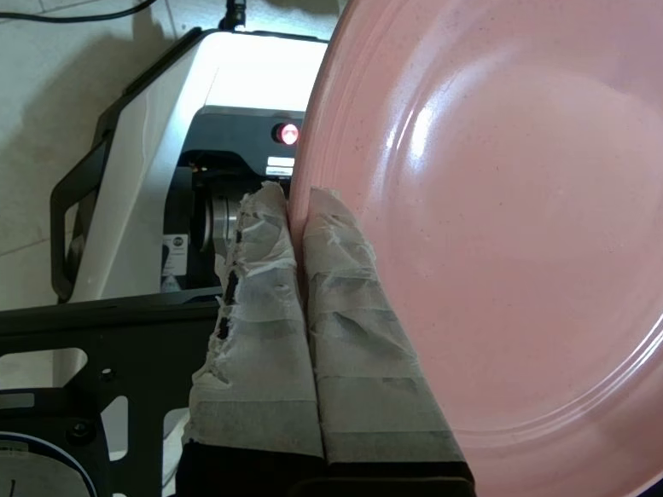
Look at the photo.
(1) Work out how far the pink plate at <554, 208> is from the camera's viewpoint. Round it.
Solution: Roughly 19 cm.
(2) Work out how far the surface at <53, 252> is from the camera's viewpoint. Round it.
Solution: Roughly 65 cm.
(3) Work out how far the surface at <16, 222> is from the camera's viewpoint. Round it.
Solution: Roughly 80 cm.
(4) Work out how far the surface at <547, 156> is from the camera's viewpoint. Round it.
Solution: Roughly 18 cm.
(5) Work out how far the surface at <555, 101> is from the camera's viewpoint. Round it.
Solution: Roughly 18 cm.
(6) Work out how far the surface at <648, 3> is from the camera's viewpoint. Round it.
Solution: Roughly 18 cm.
